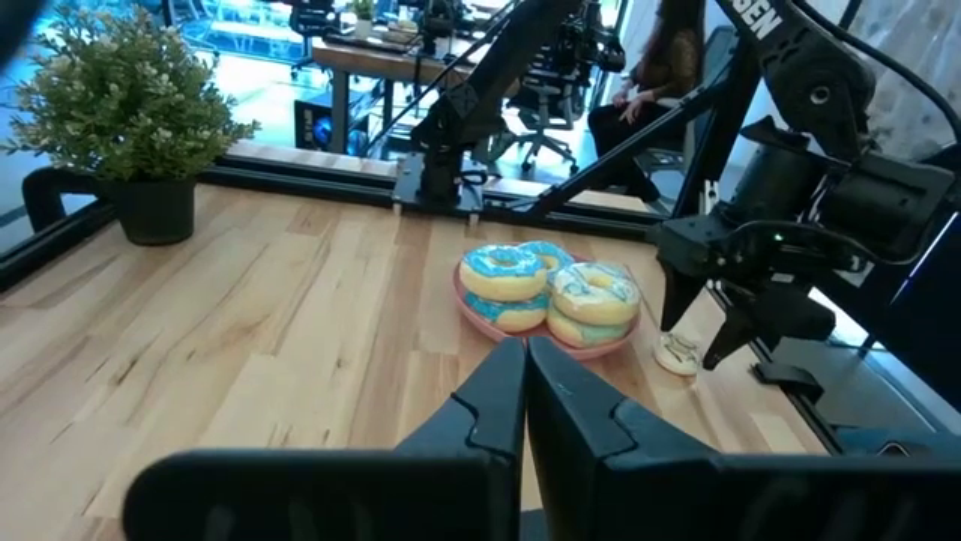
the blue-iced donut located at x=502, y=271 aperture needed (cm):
8.3
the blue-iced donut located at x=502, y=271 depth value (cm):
46.7
